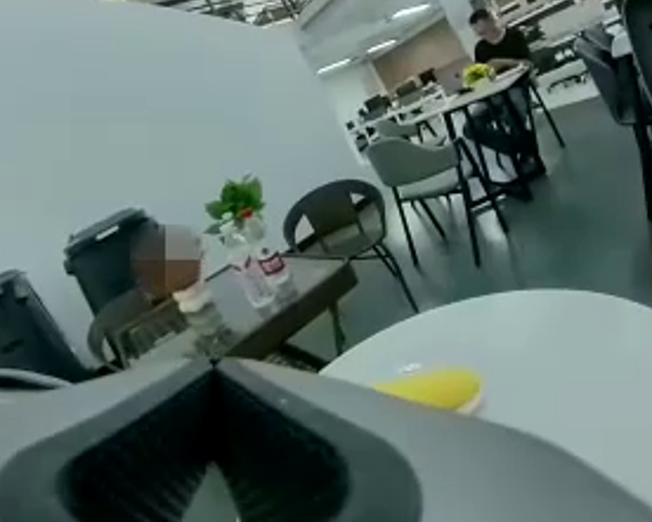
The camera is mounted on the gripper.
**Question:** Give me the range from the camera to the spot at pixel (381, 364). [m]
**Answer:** 0.5 m

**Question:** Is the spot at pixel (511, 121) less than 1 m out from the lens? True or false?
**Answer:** False

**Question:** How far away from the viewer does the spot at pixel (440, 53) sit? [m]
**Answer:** 5.0 m

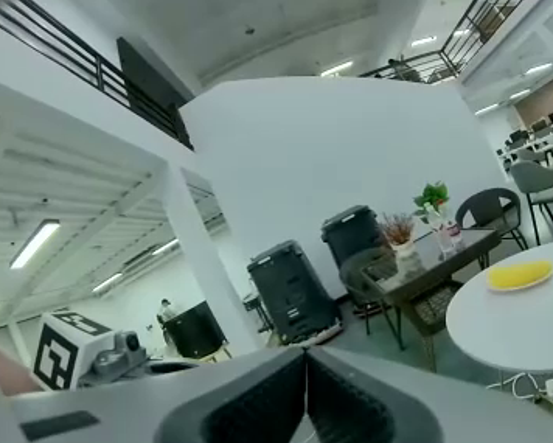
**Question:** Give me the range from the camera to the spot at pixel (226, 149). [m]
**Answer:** 3.2 m

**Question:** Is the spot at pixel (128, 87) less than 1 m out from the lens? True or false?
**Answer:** False

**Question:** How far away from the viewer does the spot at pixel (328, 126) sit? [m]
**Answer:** 2.9 m

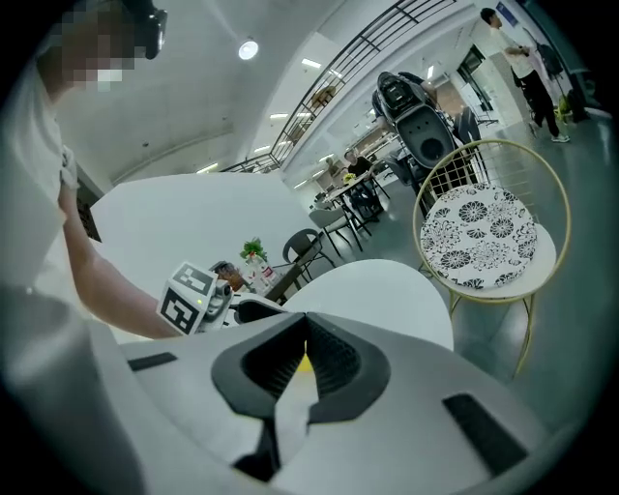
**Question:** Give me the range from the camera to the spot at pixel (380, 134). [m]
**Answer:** 3.3 m

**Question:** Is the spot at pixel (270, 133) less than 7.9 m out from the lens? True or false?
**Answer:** True

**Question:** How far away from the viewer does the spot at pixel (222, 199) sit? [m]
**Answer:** 2.6 m

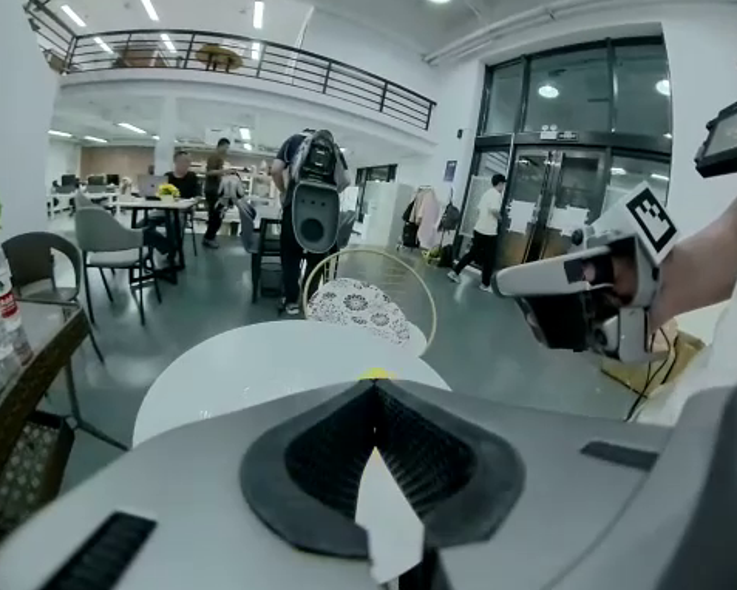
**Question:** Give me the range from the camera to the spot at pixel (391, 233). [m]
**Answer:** 5.2 m

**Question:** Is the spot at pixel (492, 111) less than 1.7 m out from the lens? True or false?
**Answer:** False

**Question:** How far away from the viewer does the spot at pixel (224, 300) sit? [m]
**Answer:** 1.9 m

